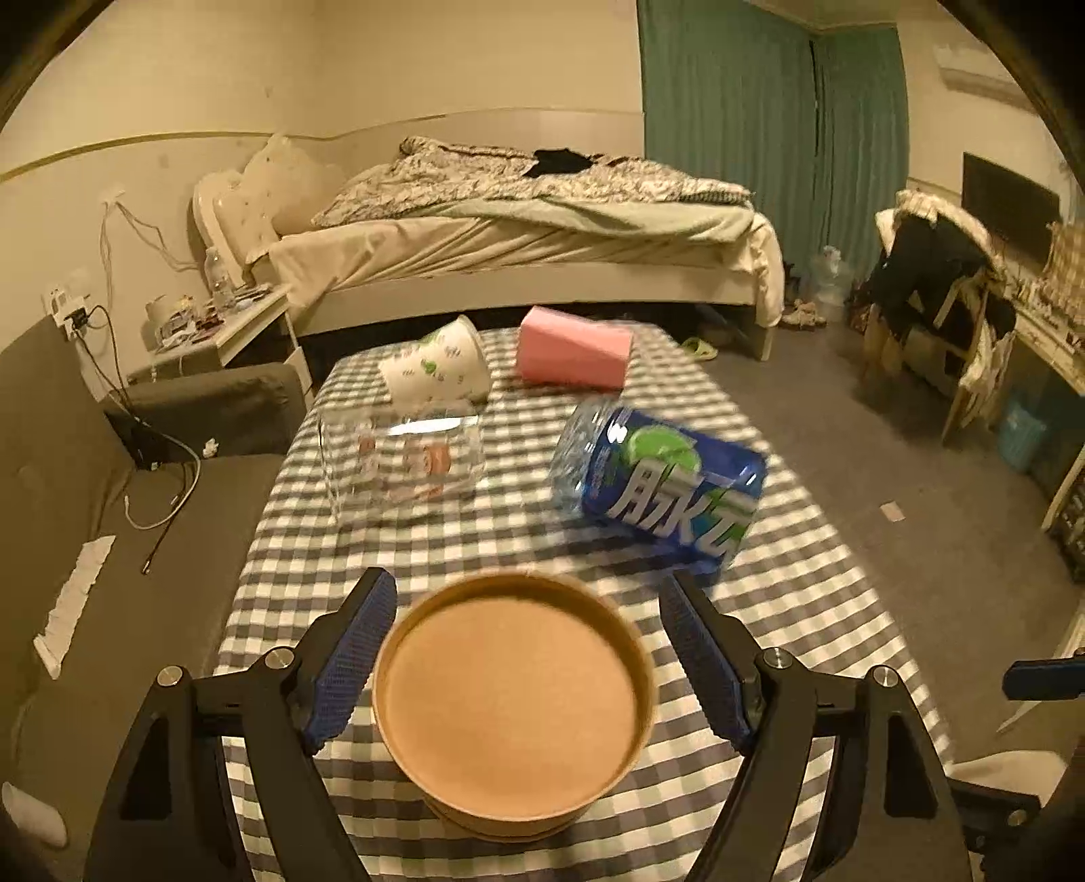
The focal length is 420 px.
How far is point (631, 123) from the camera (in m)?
2.045
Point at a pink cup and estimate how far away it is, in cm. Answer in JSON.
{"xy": [574, 357], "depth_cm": 34.9}
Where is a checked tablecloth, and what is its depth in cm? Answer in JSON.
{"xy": [780, 598], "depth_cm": 19.7}
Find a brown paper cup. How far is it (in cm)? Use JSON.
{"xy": [513, 706], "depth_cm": 9.6}
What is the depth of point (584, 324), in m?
0.354
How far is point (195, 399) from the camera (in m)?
0.625
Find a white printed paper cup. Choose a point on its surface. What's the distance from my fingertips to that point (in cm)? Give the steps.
Where the fingertips would meet: pixel (526, 573), depth ~ 13.1 cm
White printed paper cup: pixel (438, 370), depth ~ 31.7 cm
Forward = object depth - fingertip depth = 31.7 - 13.1 = 18.6 cm
Right of the fingertips ~ -6.9 cm
Down from the fingertips ~ -10.9 cm
Total distance = sqrt(forward**2 + right**2 + down**2) = sqrt(18.6**2 + (-6.9)**2 + (-10.9)**2) = 22.6 cm
